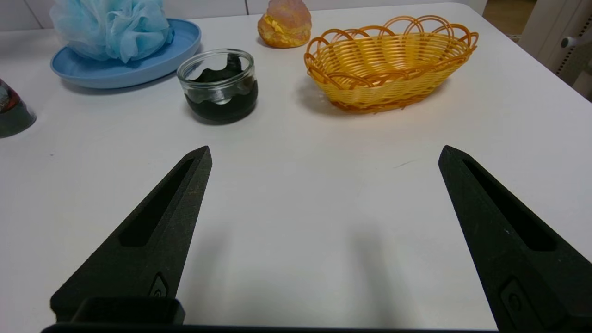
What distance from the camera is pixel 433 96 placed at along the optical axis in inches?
12.86

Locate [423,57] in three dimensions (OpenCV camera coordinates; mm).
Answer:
(144, -128, 343)

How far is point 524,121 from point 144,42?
1.512 feet

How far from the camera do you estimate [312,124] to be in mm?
304

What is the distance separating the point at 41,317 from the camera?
0.593ft

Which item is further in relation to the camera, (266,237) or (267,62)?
(267,62)

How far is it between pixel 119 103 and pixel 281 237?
0.930ft

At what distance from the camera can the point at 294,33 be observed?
1.396 ft

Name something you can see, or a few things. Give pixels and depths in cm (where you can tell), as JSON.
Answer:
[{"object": "plate", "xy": [125, 69]}, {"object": "pouf", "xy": [108, 27], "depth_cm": 37.1}]

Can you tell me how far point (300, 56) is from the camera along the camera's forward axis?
41.9cm

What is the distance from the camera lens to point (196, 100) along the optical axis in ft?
0.973

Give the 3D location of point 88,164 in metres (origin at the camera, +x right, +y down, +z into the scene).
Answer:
(-0.199, -0.004, 0.282)

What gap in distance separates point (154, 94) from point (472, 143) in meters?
0.357

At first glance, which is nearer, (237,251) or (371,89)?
(237,251)

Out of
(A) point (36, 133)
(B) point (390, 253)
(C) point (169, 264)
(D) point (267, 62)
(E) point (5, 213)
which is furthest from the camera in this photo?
(D) point (267, 62)

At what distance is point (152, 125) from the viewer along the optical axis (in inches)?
12.67

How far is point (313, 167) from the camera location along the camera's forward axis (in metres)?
0.260

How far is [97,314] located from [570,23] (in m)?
0.736
